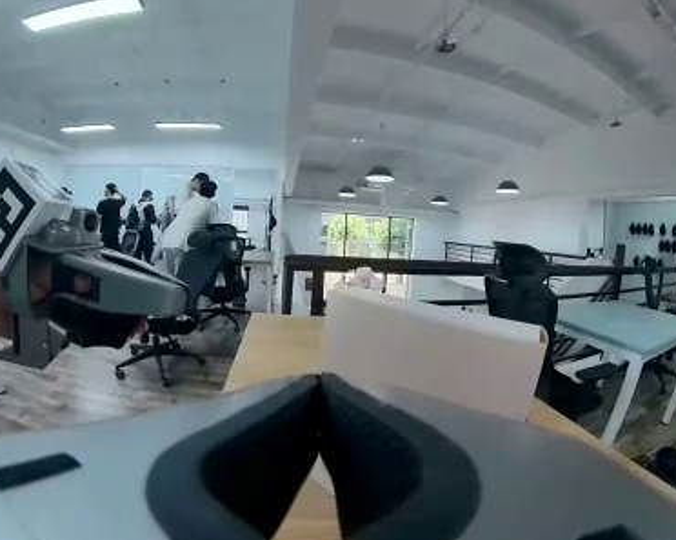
the surface at column 235, row 277 camera range = 2.75 m
farthest of the surface at column 328, row 20 and the surface at column 297, row 370 = the surface at column 328, row 20
far object the surface at column 168, row 8 vs the surface at column 373, row 262 = the surface at column 168, row 8
distance camera to the surface at column 562, row 317 = 1.35 m
the surface at column 393, row 33 depth (from camera) = 2.77 m
the surface at column 235, row 277–the surface at column 328, row 20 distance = 2.40 m
the surface at column 168, row 8 to the surface at column 373, row 262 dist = 3.74 m
